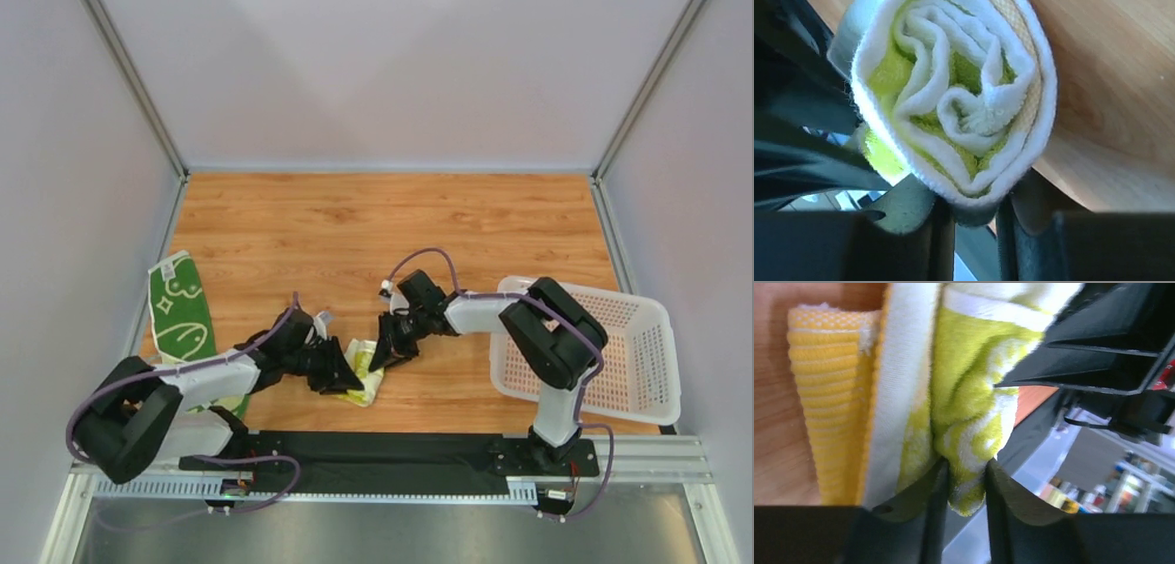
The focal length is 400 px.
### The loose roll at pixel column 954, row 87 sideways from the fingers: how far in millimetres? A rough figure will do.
6 mm left

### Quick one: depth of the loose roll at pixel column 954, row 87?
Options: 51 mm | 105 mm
105 mm

